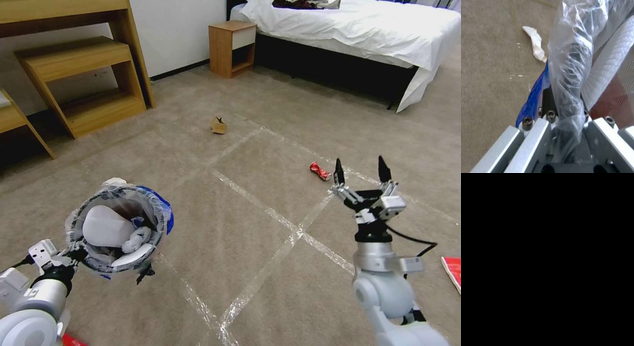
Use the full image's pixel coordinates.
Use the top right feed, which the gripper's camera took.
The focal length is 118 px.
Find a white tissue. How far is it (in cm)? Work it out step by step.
Pixel: (535, 43)
Endpoints: (529, 26), (543, 62)
Apparent size = sqrt((543 - 529)^2 + (62 - 26)^2) = 39 px
Actual size ≈ 21.8 cm
Distance = focal length * actual size / apparent size = 118 * 21.8 / 39 = 66.0 cm
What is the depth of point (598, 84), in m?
0.131
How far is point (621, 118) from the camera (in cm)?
22.1
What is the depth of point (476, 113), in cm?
42.8
